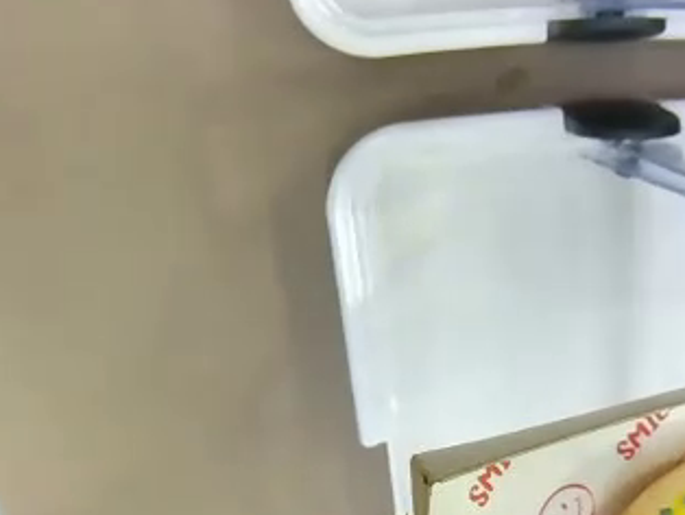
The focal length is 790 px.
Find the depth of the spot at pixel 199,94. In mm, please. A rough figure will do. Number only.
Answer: 419
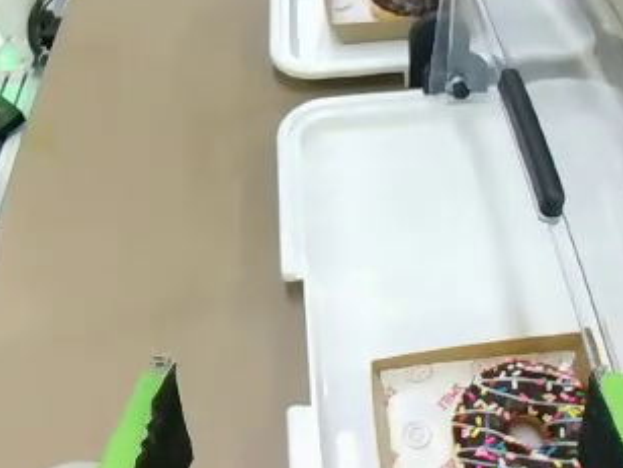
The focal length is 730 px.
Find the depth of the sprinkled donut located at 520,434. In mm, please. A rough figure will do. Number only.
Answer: 413
